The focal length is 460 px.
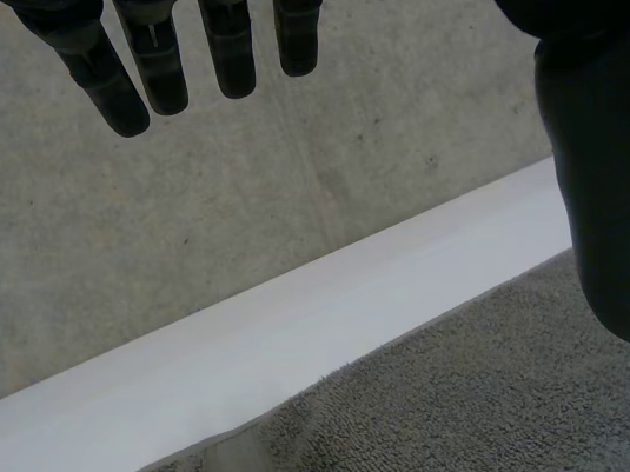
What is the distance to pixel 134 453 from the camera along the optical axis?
0.347 metres

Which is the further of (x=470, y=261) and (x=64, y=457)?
(x=470, y=261)

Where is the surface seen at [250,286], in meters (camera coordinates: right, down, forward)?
(-0.097, 0.076, 0.690)

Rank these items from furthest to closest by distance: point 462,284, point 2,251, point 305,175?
point 305,175, point 2,251, point 462,284

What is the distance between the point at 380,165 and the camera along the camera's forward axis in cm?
75.4

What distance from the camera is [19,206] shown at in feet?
1.903

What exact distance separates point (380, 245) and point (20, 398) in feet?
1.685

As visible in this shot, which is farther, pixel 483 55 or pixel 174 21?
pixel 483 55

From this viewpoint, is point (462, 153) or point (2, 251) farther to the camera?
point (462, 153)

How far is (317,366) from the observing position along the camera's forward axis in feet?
1.304

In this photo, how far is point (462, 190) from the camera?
31.99 inches

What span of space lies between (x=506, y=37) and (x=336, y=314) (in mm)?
629

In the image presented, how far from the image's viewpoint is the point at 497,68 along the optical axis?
0.818 meters

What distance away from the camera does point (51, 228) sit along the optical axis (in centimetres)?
59.4

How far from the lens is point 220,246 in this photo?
67.3cm

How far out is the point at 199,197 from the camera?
0.657 metres

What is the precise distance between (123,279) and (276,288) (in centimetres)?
21.1

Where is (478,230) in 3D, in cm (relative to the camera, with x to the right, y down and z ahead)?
(20.7, -0.7, 58.8)

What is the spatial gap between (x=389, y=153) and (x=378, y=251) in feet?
0.617

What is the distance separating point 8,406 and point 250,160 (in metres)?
0.443

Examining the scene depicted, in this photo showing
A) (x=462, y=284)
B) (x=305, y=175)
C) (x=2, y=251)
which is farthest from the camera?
(x=305, y=175)

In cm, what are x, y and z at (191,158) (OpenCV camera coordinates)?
(-17.3, -10.9, 64.9)

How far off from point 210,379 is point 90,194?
1.069ft
